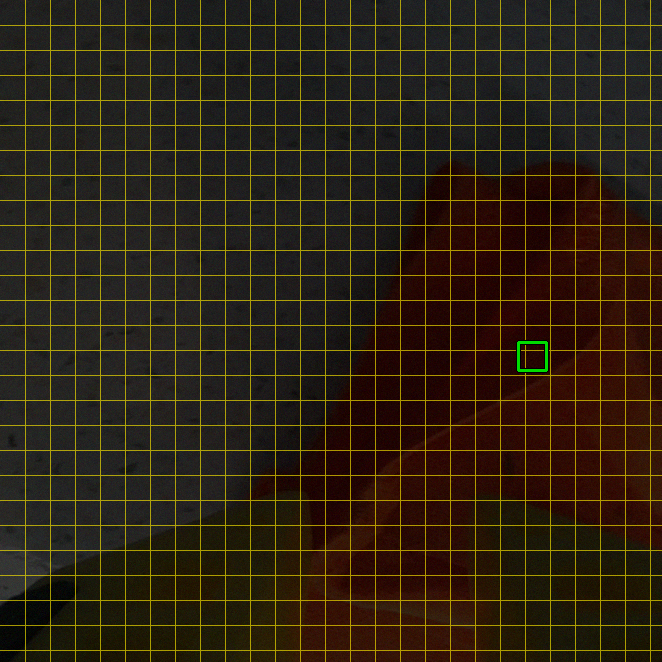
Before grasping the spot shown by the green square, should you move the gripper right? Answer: Yes.
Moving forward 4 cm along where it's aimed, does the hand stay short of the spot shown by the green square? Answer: Yes.
